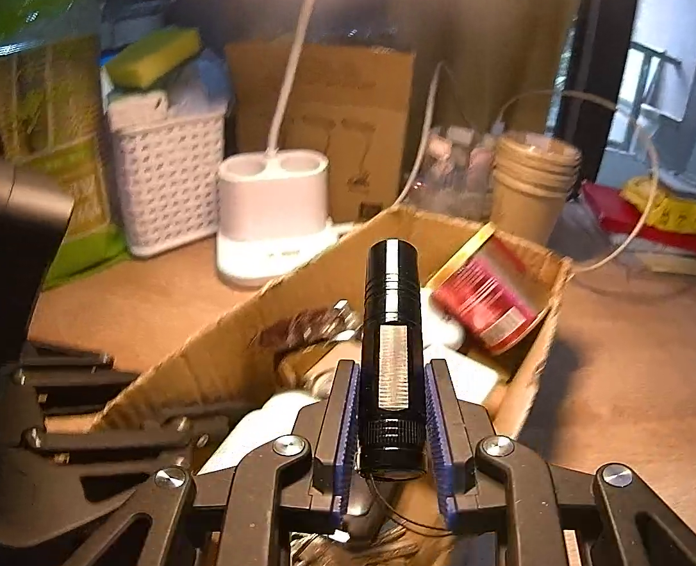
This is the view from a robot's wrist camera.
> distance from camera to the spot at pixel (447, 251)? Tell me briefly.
Its depth is about 27.3 cm.
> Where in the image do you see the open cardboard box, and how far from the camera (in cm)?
(243, 354), 18.5 cm
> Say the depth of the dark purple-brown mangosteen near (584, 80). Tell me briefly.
I don't see any dark purple-brown mangosteen in this image.
